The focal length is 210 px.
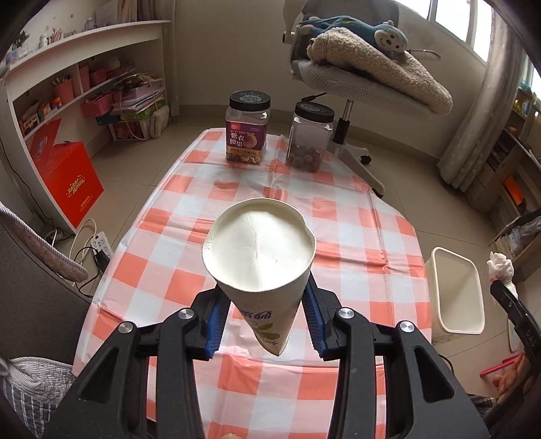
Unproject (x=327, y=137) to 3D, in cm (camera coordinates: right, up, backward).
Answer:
(14.3, 20.2, -44.6)

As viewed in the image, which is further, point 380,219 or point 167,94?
point 167,94

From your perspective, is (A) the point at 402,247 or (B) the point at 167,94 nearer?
(A) the point at 402,247

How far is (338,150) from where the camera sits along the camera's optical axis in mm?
838

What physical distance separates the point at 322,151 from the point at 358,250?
10.20 inches

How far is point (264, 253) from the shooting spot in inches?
3.26

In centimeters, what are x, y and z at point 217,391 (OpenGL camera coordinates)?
(-6.5, -22.4, -20.6)

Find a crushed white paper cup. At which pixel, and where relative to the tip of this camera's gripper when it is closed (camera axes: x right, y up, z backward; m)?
(259,250), offset (-0.003, 0.024, 0.047)

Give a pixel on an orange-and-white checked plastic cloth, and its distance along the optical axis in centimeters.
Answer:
(355, 243), 38.6 centimeters

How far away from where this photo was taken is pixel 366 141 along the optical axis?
49.88 inches

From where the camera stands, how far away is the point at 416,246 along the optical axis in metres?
0.40

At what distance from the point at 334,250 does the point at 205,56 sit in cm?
130.3

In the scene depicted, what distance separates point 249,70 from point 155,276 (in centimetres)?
123.5

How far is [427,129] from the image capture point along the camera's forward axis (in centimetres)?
105.3

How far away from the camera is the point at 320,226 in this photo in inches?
15.94

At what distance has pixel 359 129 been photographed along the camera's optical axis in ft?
3.98

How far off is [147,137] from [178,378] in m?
1.37

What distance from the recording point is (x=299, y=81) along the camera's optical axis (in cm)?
104.3

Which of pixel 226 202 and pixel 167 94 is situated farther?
pixel 167 94
